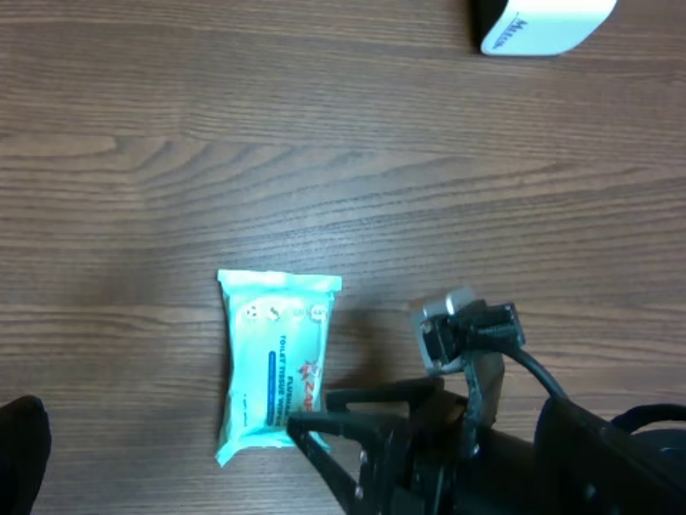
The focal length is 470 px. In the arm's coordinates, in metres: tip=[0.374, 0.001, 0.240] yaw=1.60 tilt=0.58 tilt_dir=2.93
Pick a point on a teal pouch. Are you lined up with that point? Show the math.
Teal pouch: pixel (276, 302)
Spot straight below the gripper: (231, 344)
Error right in the picture ≈ 0.031 m
Error up in the picture ≈ 0.029 m
Picture right, in the arm's axes = (cos(yaw), sin(yaw)) = (cos(1.60), sin(1.60)) = (-0.029, 1.000)
Picture up, in the arm's axes = (-sin(yaw), cos(yaw)) = (-1.000, -0.029)
Move = error right × picture right + error up × picture up = 0.031 × (-0.029, 1.000) + 0.029 × (-1.000, -0.029) = (-0.030, 0.030) m
Target = tip + move = (0.374, 0.001) + (-0.030, 0.030) = (0.344, 0.031) m
Length of the move = √((-0.030)² + 0.030²) = 0.042 m
Lined up (within 0.02 m)? 0.042 ≥ 0.02, so no
